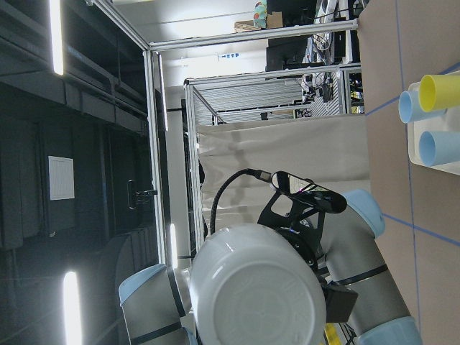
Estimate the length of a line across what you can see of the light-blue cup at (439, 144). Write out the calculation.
Real span ≈ 6.6 cm
Edges: (439, 131), (439, 164)
Span in pixels = 164 - 131 = 33 px
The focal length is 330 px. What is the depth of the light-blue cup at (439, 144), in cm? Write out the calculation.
Distance = focal length · real span / span in pixels = 330 · 6.6 / 33 = 66.0 cm
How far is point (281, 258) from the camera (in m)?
0.236
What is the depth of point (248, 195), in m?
2.014
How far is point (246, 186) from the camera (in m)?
2.032
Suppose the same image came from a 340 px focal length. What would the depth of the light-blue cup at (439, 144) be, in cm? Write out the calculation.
Distance = focal length · real span / span in pixels = 340 · 6.6 / 33 = 68.0 cm
